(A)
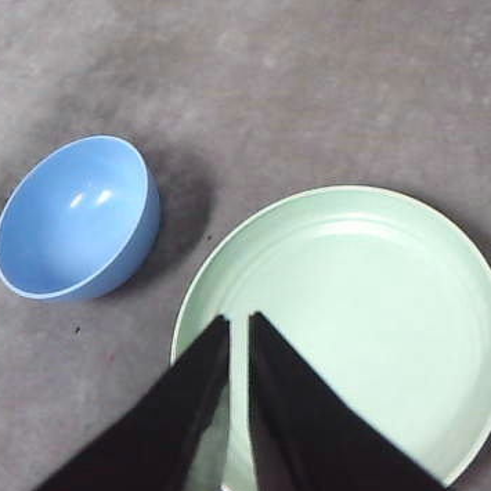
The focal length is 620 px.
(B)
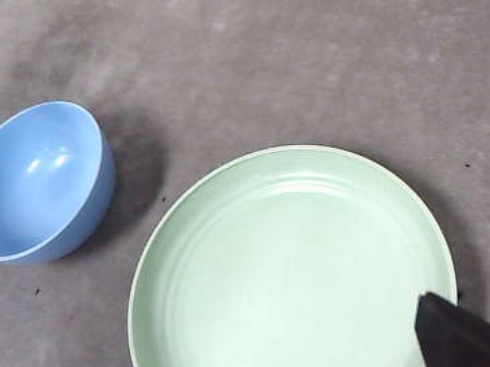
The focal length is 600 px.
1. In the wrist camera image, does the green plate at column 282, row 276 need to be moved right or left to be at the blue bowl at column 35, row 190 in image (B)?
left
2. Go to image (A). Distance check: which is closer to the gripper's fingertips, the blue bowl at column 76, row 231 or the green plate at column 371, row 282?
the green plate
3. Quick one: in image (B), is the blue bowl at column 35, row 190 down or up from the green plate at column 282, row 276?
up
